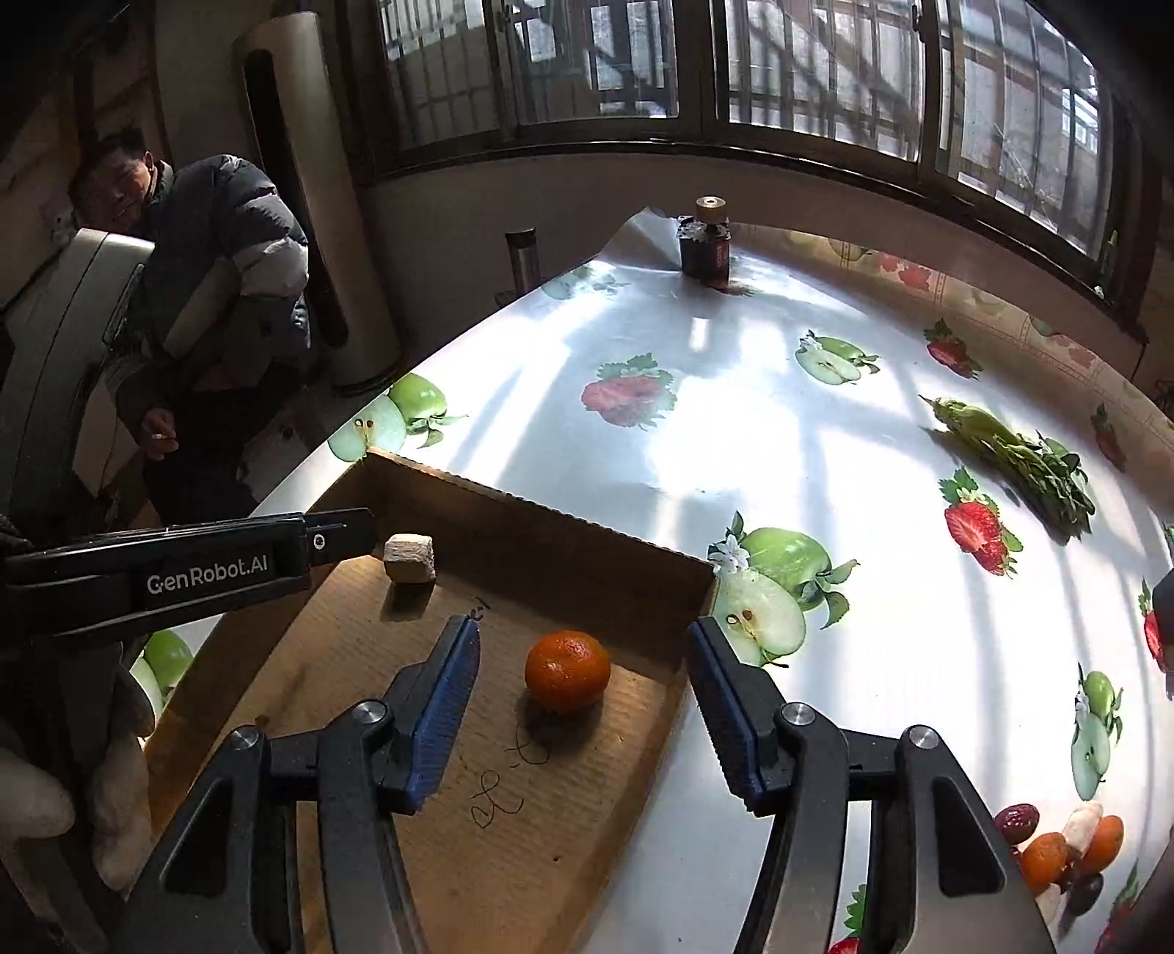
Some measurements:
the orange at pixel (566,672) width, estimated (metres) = 0.033
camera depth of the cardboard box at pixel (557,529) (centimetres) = 20.0
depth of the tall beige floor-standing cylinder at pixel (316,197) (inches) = 44.6
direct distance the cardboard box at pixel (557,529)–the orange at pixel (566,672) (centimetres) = 6.6
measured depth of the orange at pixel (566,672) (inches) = 6.3
